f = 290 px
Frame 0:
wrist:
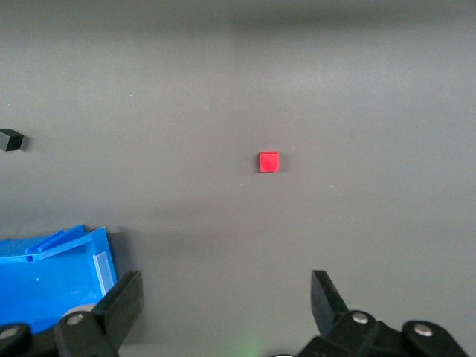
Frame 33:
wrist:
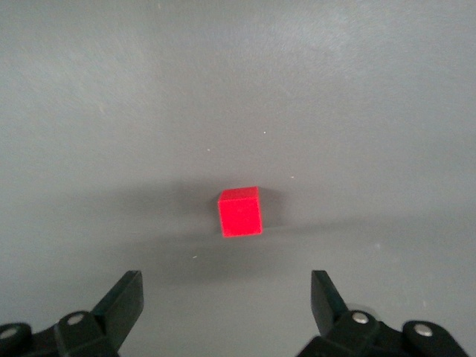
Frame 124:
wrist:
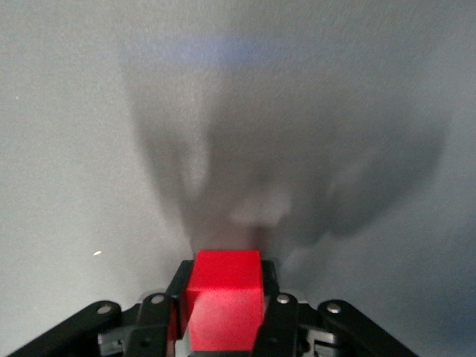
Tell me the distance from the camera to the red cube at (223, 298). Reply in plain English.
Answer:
Relative to the camera, the red cube at (223, 298) sits at a depth of 5.0 inches.
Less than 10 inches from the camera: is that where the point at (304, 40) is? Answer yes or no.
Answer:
Yes
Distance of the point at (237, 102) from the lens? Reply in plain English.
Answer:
The z-distance from the camera to the point at (237, 102) is 4.6 inches.
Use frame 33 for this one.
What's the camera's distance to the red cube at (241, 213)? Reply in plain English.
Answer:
The red cube at (241, 213) sits 9.6 inches from the camera.
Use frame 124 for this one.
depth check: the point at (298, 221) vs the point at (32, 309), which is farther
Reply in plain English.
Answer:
Comparing the point at (32, 309) and the point at (298, 221), the more distant object is the point at (32, 309).
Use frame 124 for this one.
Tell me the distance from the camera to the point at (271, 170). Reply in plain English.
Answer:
As far as I can tell, the point at (271, 170) is 5.2 inches from the camera.
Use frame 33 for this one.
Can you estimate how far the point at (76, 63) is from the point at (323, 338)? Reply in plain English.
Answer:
The estimated distance from the point at (76, 63) to the point at (323, 338) is 11.5 inches.
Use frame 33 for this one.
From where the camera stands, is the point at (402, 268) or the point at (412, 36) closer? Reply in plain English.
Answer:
Measured from the camera, the closer of the point at (402, 268) and the point at (412, 36) is the point at (412, 36).
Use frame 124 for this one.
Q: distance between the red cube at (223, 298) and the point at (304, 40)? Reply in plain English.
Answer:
The red cube at (223, 298) and the point at (304, 40) are 4.4 inches apart.
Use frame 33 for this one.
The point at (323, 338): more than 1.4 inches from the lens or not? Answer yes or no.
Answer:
Yes
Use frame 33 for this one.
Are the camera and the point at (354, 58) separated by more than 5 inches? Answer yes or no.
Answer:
Yes
